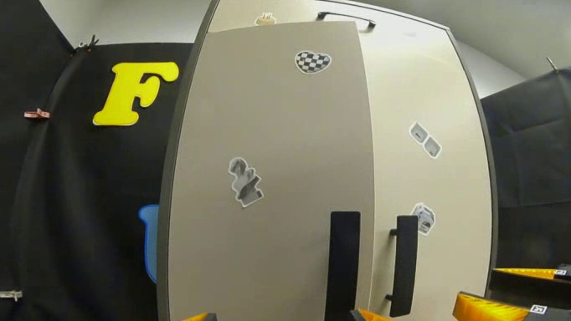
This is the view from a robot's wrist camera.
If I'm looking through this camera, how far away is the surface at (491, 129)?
114.3 centimetres.
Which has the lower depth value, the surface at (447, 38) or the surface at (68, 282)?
The surface at (447, 38).
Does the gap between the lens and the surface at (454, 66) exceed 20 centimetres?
Yes.
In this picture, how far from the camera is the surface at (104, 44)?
83.3 centimetres.
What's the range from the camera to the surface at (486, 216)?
35.1 centimetres.
